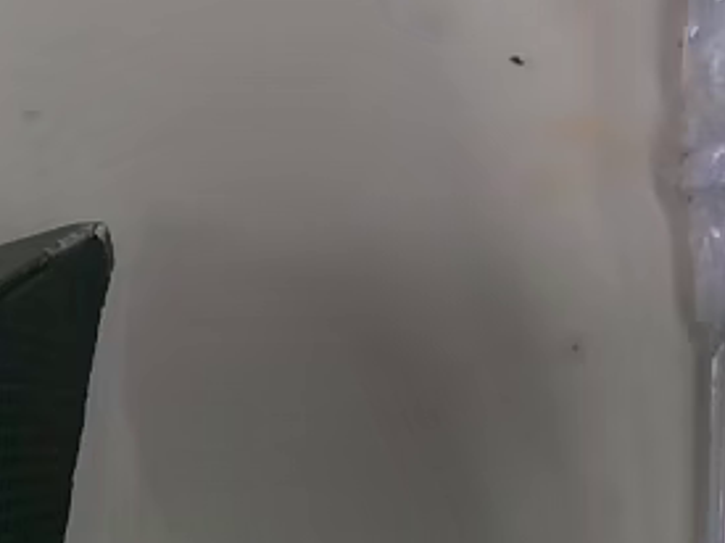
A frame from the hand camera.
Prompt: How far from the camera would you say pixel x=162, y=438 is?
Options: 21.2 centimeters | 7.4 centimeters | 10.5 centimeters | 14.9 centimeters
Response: 10.5 centimeters

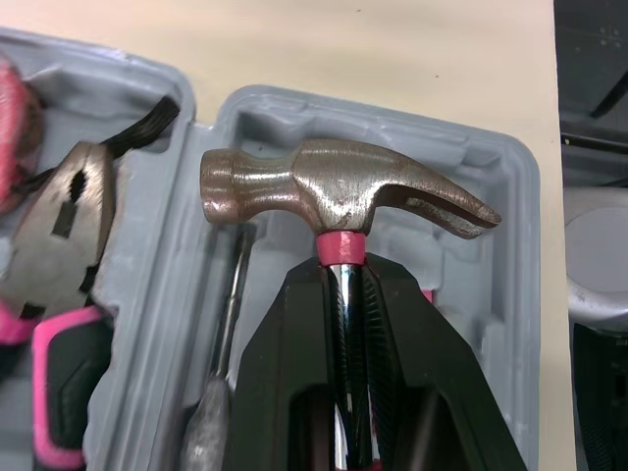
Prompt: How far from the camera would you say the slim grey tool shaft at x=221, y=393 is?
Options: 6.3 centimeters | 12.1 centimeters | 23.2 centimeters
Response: 12.1 centimeters

